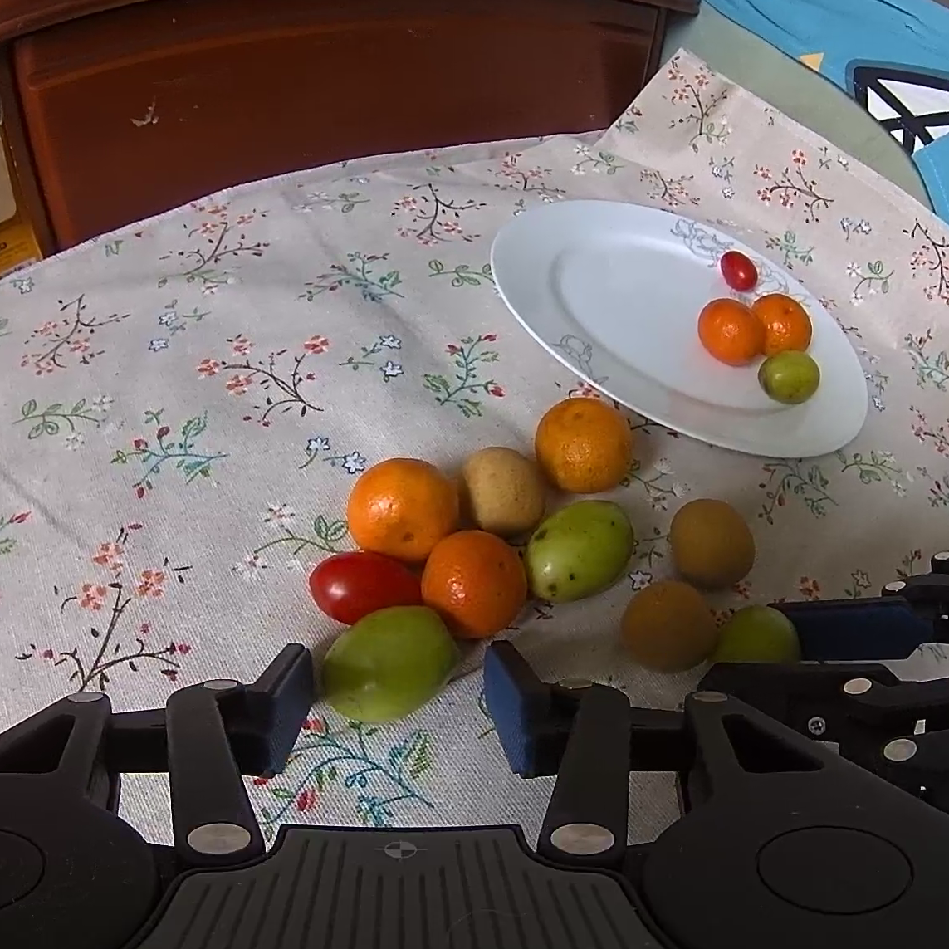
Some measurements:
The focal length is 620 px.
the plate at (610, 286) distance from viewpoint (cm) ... 28.8
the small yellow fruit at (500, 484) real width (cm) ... 2.4
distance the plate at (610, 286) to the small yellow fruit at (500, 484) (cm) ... 16.5
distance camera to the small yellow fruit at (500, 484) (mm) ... 187
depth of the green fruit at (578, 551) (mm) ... 172
